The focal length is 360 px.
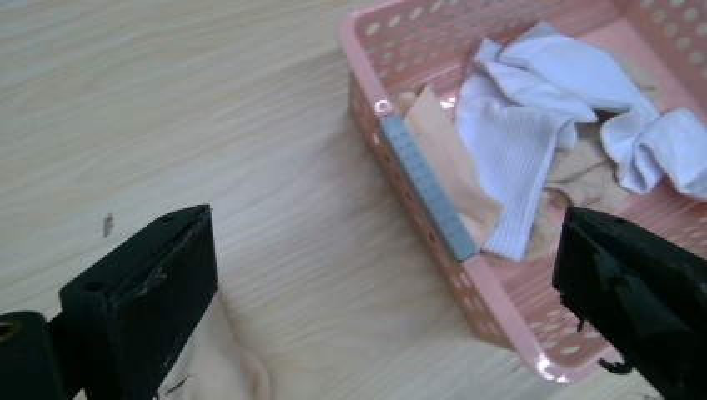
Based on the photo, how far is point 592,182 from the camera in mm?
253

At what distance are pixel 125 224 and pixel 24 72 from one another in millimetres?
145

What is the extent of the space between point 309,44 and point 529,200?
204mm

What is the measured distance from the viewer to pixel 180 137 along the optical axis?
25.8 cm

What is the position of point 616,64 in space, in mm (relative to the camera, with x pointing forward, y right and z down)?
(282, 206, -107)

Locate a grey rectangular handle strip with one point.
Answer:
[426,187]

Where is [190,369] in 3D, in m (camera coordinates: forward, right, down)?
(0.215, -0.097, 0.101)

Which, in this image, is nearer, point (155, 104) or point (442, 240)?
point (442, 240)

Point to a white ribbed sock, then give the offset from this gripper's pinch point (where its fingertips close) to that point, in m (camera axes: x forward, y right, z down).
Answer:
(507, 159), offset (0.136, 0.097, -0.036)

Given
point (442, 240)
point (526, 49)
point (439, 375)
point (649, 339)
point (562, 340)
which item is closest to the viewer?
point (649, 339)

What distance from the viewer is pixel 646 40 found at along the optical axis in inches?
12.35

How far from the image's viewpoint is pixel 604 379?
23.3 centimetres

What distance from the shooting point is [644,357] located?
2.63 inches

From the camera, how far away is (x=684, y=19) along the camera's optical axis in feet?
0.94

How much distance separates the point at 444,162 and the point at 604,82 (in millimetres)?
156

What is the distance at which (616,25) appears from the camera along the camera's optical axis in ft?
1.05

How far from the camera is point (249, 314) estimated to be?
0.745 feet

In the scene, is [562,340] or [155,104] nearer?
[562,340]

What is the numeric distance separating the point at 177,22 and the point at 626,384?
16.35 inches

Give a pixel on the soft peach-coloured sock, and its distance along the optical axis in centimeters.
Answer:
(217, 369), 21.7 centimeters
